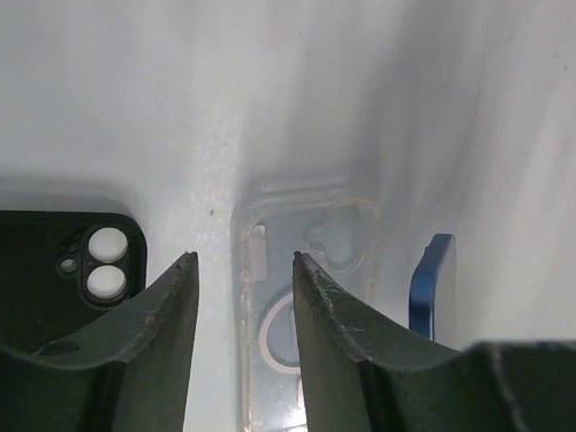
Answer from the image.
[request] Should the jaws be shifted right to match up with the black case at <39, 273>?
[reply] no
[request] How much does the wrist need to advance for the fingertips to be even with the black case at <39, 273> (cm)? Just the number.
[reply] 1.7
